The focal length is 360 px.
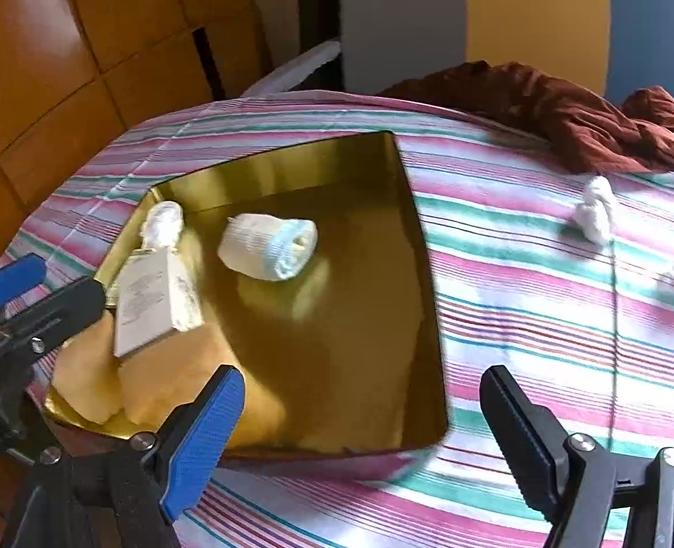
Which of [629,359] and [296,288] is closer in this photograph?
[629,359]

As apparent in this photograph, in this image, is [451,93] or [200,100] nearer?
[451,93]

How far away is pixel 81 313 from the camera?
0.118 meters

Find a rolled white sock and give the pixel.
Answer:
[268, 239]

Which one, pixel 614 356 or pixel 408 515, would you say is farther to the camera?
pixel 614 356

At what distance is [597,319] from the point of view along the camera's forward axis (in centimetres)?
20.1

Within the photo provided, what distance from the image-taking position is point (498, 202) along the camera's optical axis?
0.297 metres

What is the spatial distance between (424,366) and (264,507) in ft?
0.431

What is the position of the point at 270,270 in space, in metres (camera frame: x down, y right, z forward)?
(-0.002, -0.049, 0.259)

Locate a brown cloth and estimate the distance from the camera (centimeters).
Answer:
[572, 115], 29.3 centimeters

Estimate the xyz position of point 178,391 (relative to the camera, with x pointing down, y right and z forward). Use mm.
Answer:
(61, -83, 165)

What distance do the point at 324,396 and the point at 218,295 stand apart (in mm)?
132

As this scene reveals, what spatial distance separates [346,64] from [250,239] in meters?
0.904

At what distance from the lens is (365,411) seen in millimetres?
201

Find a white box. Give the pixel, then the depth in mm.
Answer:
(150, 300), 220 mm

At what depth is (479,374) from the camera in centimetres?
20.0

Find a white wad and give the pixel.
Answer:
[162, 222]

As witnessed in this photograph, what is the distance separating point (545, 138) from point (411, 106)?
0.190 metres

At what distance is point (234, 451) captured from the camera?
197 millimetres

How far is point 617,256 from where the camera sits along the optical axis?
230mm

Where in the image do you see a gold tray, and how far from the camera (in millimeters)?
(277,167), 347 millimeters

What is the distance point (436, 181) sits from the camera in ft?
1.083
